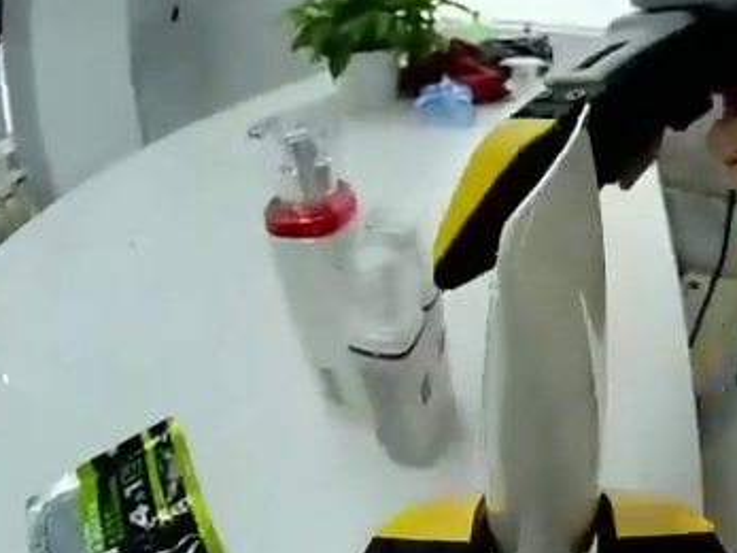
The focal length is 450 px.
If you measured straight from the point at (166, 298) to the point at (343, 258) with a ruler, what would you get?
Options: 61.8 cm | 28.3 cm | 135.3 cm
28.3 cm
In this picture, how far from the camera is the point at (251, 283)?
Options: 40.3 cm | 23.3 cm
40.3 cm
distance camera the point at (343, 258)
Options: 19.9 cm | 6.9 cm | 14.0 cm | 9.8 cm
19.9 cm
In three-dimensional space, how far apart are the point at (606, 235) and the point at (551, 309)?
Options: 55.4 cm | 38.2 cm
38.2 cm
